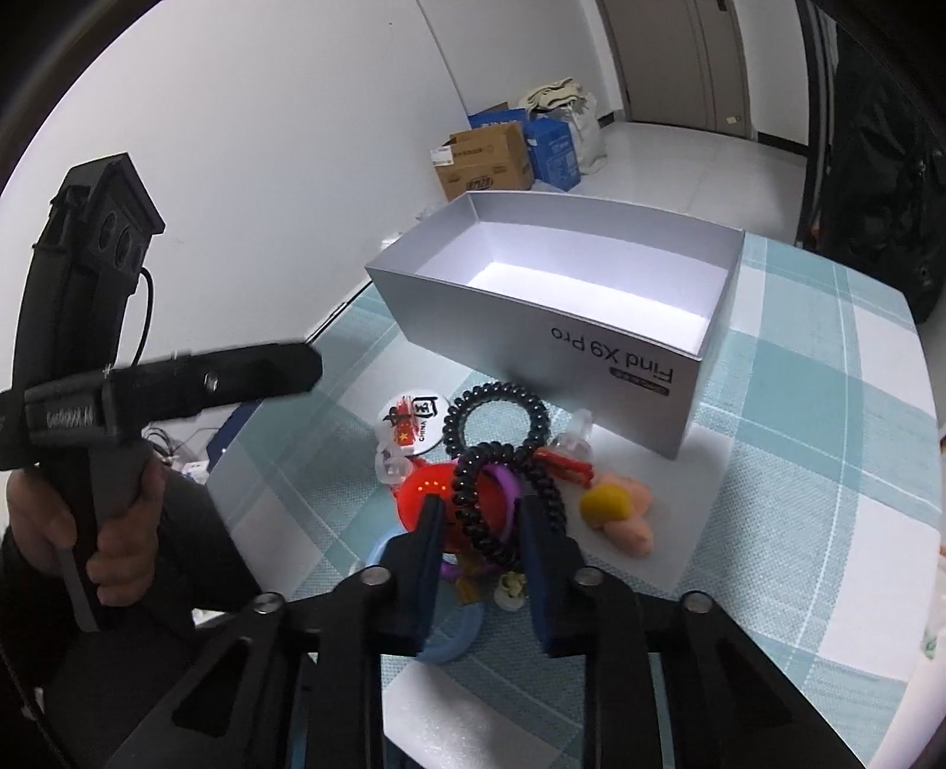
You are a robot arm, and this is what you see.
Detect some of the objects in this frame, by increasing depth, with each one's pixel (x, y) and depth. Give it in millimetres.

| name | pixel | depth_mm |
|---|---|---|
| blue ring | [472, 615] | 124 |
| red plastic toy | [436, 478] | 132 |
| purple ring | [511, 487] | 137 |
| round white badge | [415, 417] | 191 |
| silver open box | [618, 312] | 198 |
| brown cardboard box | [495, 157] | 887 |
| white plastic bag | [580, 114] | 1041 |
| blue box | [552, 155] | 1045 |

